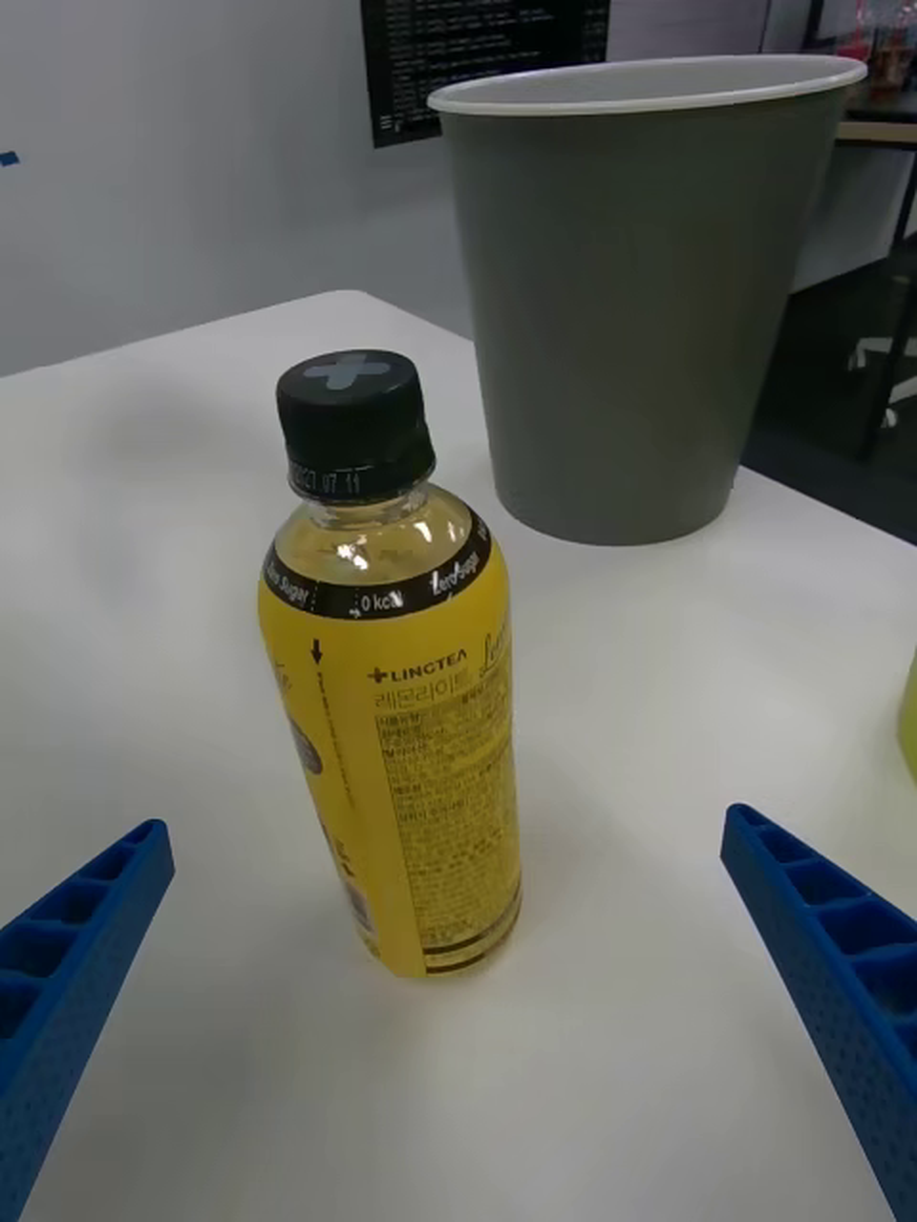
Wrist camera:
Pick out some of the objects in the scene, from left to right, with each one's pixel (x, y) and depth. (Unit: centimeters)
- yellow bottle: [384, 625], 16.1 cm
- gray paper cup: [631, 233], 33.0 cm

